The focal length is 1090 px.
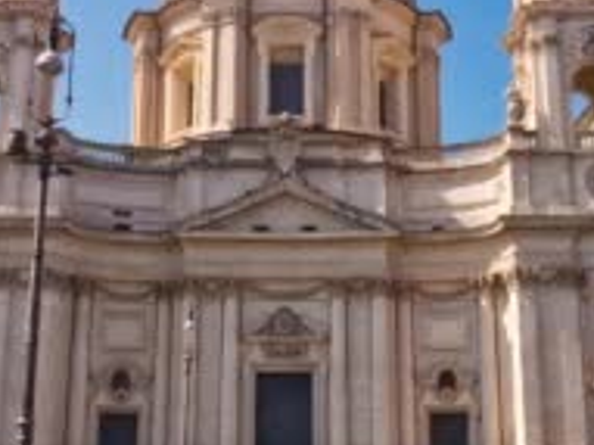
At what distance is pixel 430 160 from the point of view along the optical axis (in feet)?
125

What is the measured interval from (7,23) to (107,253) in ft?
28.7

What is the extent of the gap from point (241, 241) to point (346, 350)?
4816 millimetres

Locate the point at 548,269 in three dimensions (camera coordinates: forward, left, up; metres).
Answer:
(34.32, -7.92, -1.44)

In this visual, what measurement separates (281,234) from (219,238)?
2.00 meters

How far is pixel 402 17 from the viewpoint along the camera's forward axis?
42.6 meters

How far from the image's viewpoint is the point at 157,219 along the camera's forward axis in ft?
120

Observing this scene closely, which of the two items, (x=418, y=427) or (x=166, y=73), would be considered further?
(x=166, y=73)

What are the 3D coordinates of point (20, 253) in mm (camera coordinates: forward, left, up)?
(34085, 8695, -957)

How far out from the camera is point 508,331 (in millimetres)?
34823

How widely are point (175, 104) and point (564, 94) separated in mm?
15073

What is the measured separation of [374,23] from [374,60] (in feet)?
4.64

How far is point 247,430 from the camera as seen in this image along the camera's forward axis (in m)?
34.1

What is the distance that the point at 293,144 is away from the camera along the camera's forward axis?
3626 centimetres

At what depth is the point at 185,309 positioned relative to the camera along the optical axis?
1371 inches

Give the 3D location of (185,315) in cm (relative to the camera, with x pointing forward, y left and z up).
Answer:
(3473, 357, -295)

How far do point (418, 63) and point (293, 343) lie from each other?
47.8ft

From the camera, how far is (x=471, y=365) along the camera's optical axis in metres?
35.2

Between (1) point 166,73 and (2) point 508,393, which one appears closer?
(2) point 508,393

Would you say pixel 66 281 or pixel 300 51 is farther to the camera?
pixel 300 51

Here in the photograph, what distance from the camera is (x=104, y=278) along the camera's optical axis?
3491 centimetres
